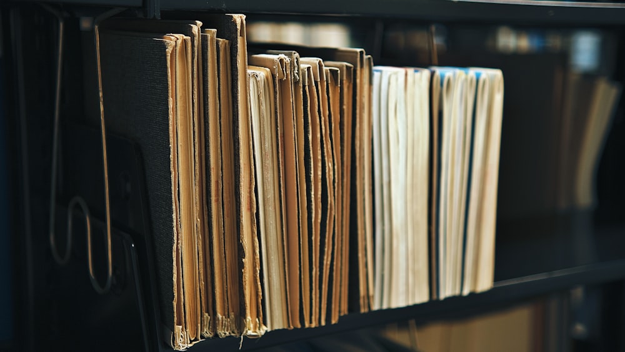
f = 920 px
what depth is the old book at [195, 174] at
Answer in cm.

71.2

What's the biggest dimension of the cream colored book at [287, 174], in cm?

22.0

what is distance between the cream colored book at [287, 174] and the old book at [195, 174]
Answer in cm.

7.9

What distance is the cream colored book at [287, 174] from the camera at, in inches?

29.5

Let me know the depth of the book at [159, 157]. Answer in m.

0.705

